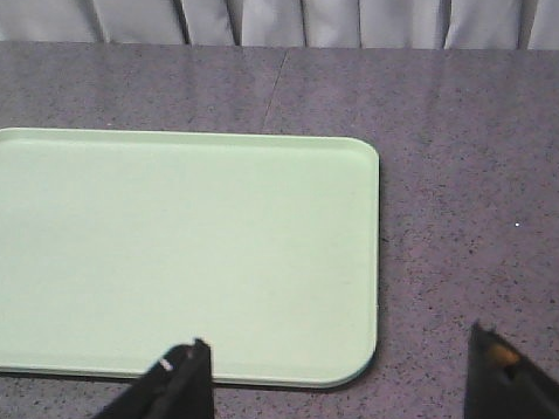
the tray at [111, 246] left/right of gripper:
left
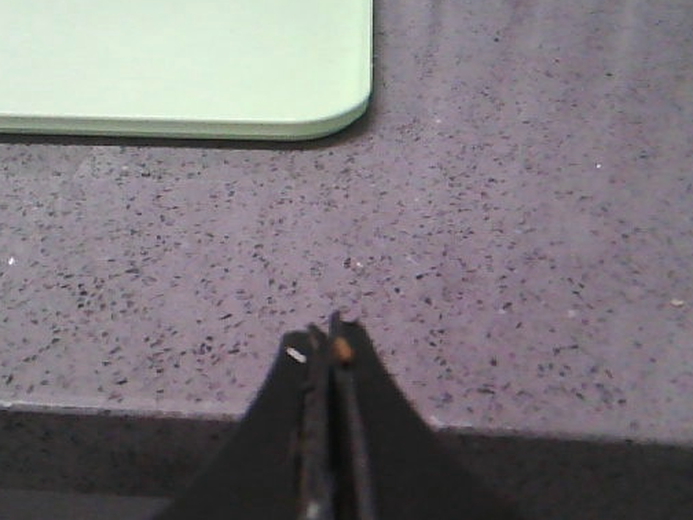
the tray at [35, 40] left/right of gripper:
left
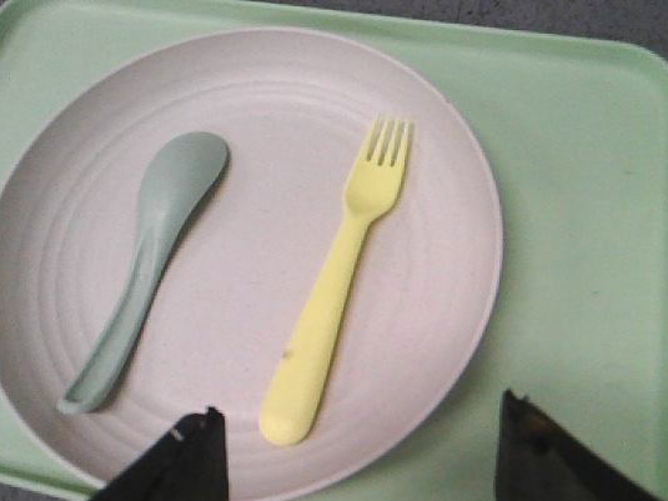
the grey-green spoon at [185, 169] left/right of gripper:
left
